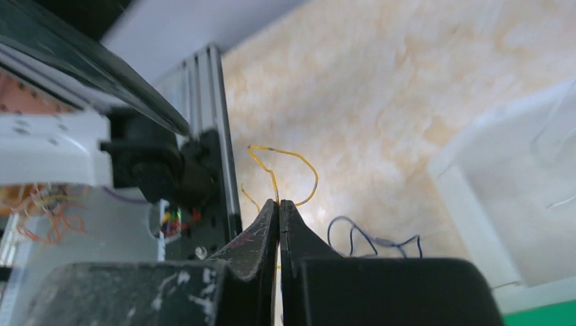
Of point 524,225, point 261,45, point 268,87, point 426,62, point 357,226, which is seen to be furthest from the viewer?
point 261,45

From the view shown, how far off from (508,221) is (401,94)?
16.6 cm

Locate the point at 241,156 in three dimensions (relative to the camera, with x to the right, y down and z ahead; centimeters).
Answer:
(-6.4, -1.0, 41.8)

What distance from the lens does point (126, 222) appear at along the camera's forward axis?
18.40 inches

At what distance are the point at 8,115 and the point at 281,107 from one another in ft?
0.95

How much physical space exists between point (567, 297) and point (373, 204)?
15.8cm

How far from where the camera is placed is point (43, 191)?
1.949 ft

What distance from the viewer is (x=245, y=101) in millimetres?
462

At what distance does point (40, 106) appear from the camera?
0.58m

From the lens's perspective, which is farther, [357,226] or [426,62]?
[426,62]

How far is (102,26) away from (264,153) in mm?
266

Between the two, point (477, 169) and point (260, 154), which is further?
point (260, 154)

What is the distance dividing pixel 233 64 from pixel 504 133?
0.42 meters

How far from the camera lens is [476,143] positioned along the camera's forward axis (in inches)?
8.68

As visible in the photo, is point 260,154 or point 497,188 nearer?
point 497,188

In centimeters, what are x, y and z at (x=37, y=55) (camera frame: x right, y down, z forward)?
(-8.6, -3.7, 10.2)

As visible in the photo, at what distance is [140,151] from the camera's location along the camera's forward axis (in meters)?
0.30

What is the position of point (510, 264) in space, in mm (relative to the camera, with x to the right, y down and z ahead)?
(147, 67, 194)

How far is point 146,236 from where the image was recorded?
0.43m

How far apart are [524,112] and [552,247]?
0.350ft

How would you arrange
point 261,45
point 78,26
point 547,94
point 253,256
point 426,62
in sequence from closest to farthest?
1. point 253,256
2. point 78,26
3. point 547,94
4. point 426,62
5. point 261,45

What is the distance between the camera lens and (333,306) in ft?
0.10

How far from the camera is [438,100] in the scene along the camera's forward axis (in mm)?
313
